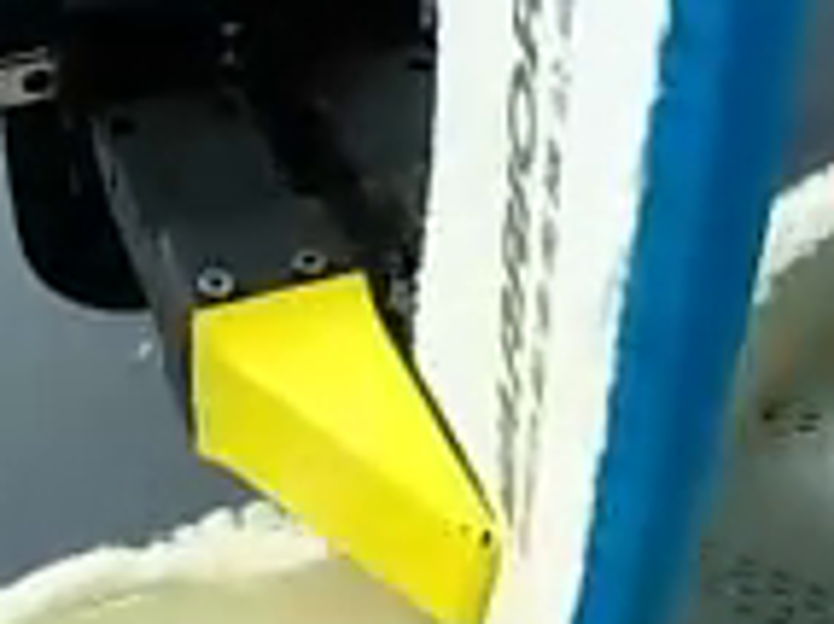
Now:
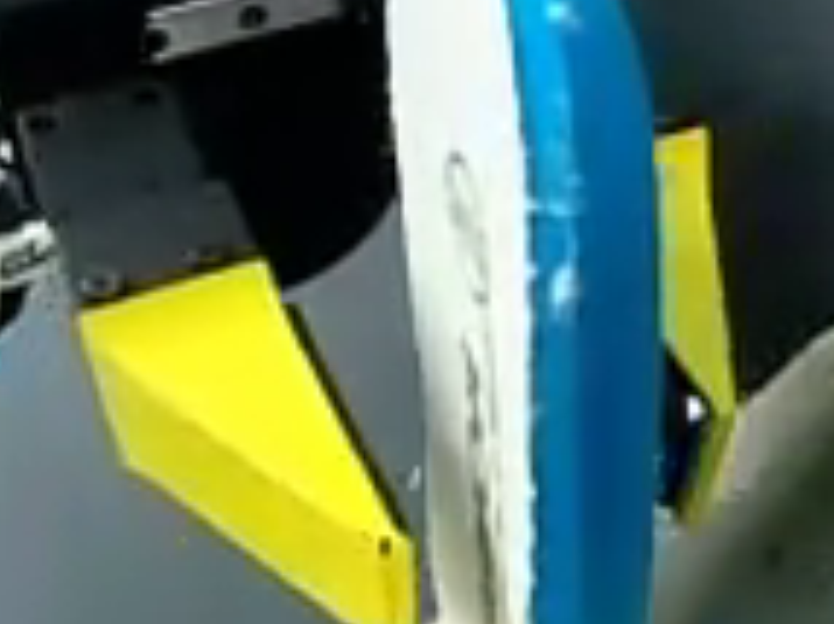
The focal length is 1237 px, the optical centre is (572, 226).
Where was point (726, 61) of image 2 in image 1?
out of view
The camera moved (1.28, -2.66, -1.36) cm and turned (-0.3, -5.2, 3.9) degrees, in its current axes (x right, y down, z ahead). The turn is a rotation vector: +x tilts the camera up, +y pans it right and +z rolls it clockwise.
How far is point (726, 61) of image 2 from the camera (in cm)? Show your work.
In image 1: out of view, so can't triangulate
Depth ≈ 29.4 cm
